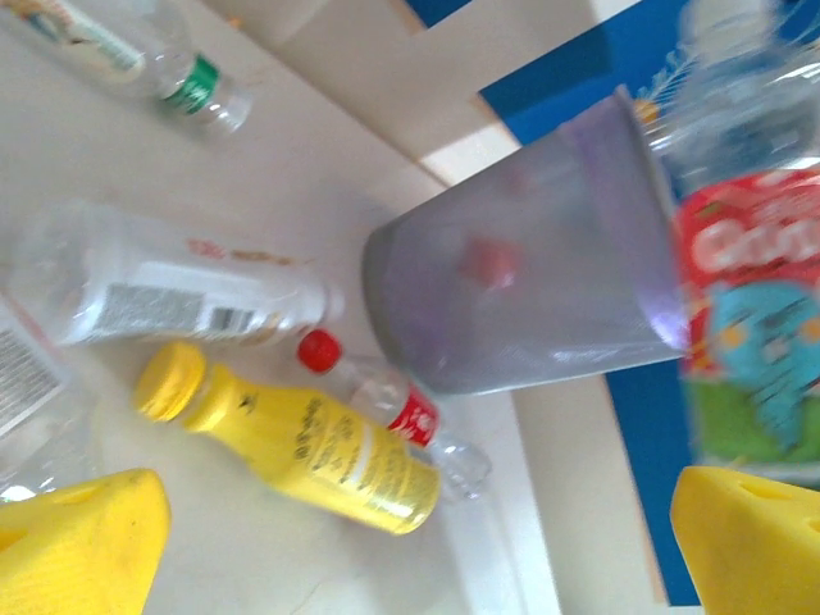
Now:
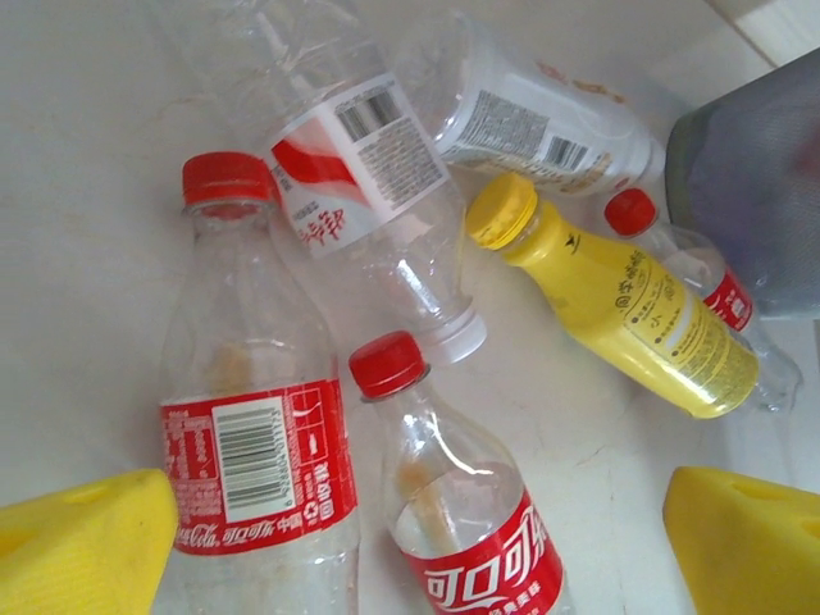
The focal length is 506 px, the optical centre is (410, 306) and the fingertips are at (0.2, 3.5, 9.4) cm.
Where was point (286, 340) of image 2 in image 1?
out of view
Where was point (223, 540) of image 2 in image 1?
out of view
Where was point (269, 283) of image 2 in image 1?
out of view
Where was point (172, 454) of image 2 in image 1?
out of view
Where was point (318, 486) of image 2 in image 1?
out of view
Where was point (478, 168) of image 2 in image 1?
[141, 340]
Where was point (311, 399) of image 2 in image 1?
out of view
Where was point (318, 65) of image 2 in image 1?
out of view
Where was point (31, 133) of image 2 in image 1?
out of view
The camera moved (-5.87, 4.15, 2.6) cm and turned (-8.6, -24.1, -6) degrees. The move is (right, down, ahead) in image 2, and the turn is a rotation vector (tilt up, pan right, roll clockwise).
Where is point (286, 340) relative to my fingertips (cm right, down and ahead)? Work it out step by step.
Match in image 1: out of view, so can't triangulate
Estimated depth: about 16.5 cm
Right of the camera = (x - centre x) * depth / focal length = (286 - 410) * 16.5 / 506 = -4.0 cm
Down from the camera = (y - centre y) * depth / focal length = (340 - 306) * 16.5 / 506 = 1.1 cm
From the fingertips = (right, down, depth) - fingertips = (-4.0, 1.1, 16.5) - (0.2, 3.5, 9.4) = (-4.2, -2.4, 7.1) cm
Is that point where the fingertips would close? no
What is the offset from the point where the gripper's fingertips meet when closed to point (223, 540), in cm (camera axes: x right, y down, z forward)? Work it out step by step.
Match in image 1: out of view, so can't triangulate
Estimated depth: about 14.5 cm
Right of the camera = (x - centre x) * depth / focal length = (223 - 410) * 14.5 / 506 = -5.4 cm
Down from the camera = (y - centre y) * depth / focal length = (540 - 306) * 14.5 / 506 = 6.7 cm
From the fingertips = (right, down, depth) - fingertips = (-5.4, 6.7, 14.5) - (0.2, 3.5, 9.4) = (-5.6, 3.2, 5.1) cm
Is that point where the fingertips would close? no
